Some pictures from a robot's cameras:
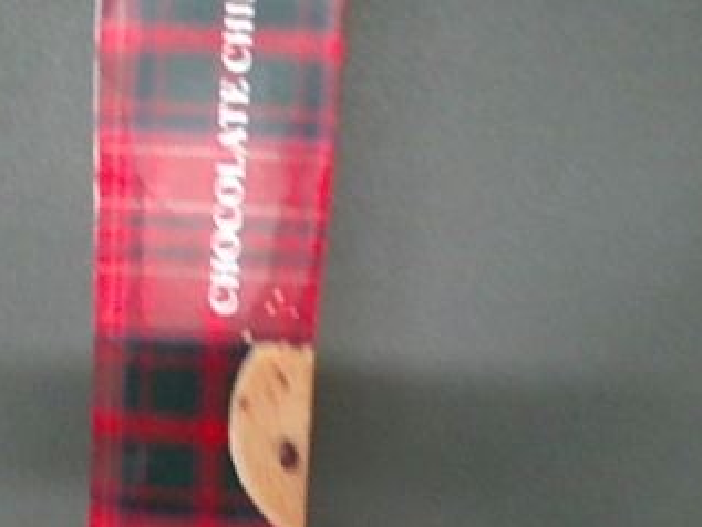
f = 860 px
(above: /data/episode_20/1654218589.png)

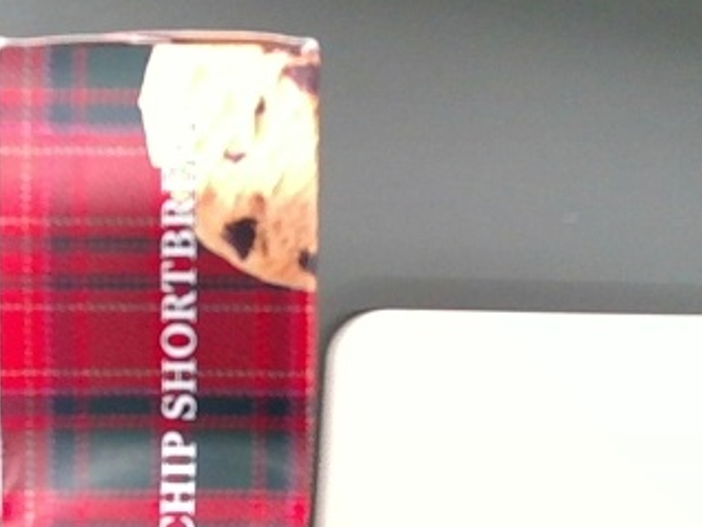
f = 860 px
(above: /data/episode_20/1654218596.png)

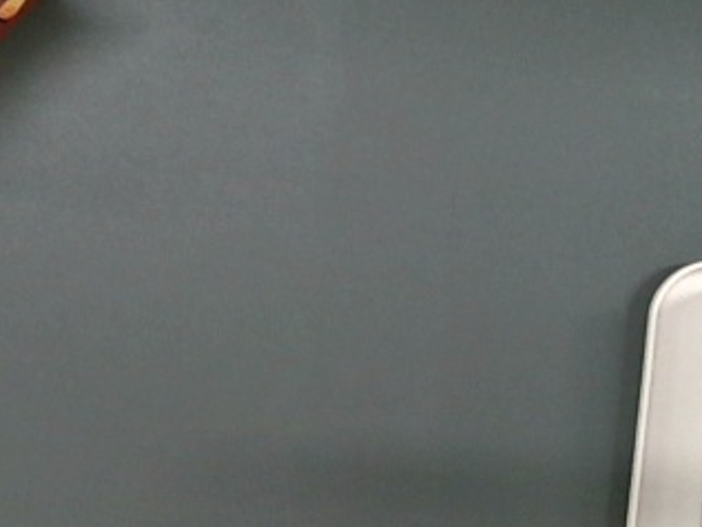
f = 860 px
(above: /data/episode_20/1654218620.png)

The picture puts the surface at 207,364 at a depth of 517 mm.
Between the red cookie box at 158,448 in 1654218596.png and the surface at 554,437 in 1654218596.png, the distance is 559 mm.
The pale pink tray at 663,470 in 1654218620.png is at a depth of 552 mm.
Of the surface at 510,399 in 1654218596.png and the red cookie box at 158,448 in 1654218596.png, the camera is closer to the red cookie box at 158,448 in 1654218596.png.
